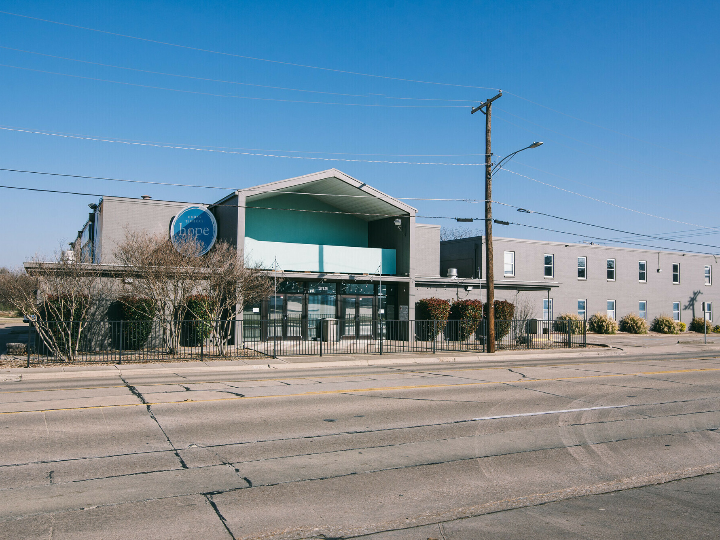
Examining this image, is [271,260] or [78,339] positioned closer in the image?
[78,339]

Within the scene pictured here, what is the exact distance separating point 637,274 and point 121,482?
140 ft

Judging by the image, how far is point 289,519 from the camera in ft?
18.0

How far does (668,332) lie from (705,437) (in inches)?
1461

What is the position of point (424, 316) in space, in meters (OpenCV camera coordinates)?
(3.41, 2.48, 30.36)

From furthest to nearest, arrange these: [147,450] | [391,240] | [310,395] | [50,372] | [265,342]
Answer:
[391,240]
[265,342]
[50,372]
[310,395]
[147,450]

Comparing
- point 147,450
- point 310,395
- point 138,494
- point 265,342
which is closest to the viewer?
point 138,494

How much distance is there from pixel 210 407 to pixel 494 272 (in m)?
27.5

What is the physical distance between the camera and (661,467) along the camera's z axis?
7.45 metres

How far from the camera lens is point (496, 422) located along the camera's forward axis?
396 inches

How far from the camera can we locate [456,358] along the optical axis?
23.3 metres

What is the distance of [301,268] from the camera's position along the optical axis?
28070mm

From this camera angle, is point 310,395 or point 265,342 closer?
point 310,395

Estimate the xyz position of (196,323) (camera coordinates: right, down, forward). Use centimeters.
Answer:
(-690, 228, 2425)

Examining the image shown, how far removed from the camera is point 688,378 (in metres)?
16.6

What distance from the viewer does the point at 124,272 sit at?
22.7 meters

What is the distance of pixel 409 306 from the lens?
2963 cm

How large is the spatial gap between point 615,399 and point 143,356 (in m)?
16.0

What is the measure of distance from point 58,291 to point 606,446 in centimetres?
1836

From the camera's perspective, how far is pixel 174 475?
6.84m

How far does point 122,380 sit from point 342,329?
14.6 metres

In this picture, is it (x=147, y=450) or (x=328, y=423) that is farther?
(x=328, y=423)

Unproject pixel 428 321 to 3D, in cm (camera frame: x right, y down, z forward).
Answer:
(335, 251, 2783)
